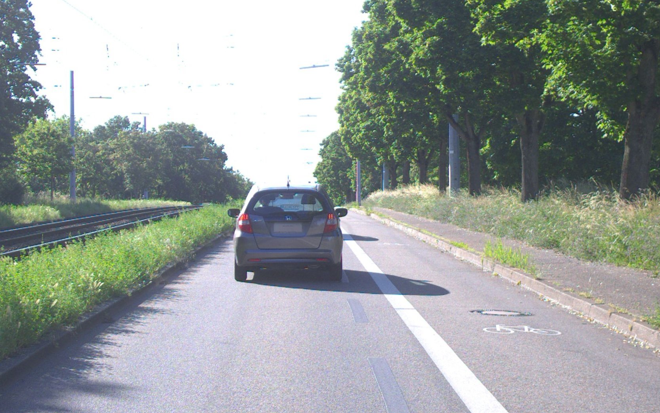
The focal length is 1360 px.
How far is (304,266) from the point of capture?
1978 centimetres

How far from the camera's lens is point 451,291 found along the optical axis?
62.1 ft

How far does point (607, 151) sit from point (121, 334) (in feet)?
151

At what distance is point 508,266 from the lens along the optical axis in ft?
77.8

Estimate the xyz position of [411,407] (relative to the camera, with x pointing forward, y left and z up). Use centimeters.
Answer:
(915, -55, -134)

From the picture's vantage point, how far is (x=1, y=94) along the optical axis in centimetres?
7005

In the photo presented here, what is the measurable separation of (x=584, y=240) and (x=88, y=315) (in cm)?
1512

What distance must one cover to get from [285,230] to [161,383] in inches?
378

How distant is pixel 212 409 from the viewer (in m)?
8.92

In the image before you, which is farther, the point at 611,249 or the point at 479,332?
the point at 611,249

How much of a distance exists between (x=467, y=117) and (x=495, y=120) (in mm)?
8014

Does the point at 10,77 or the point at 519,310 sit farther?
the point at 10,77

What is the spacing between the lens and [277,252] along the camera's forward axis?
1970 centimetres

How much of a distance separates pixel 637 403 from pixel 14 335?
4545 millimetres

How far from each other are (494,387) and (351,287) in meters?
9.25

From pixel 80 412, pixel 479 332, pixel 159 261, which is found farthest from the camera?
pixel 159 261

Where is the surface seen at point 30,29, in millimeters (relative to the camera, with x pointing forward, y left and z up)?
(73988, 16370, 9595)

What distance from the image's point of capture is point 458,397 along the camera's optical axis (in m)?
9.61

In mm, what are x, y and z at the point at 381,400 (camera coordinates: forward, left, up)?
(9365, -357, -1328)

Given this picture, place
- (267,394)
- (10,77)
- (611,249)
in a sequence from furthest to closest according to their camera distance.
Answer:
(10,77)
(611,249)
(267,394)

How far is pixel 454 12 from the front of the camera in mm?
37383

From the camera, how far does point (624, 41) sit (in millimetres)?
27122

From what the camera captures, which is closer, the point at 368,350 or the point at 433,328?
the point at 368,350
